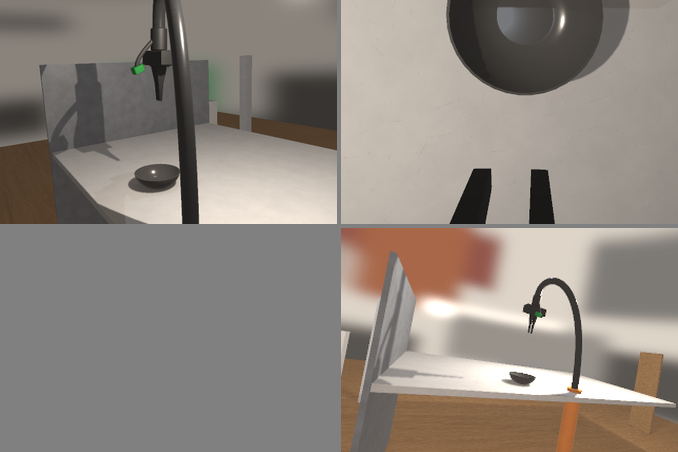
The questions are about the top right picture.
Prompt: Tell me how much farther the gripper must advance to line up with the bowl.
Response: approximately 30.5cm

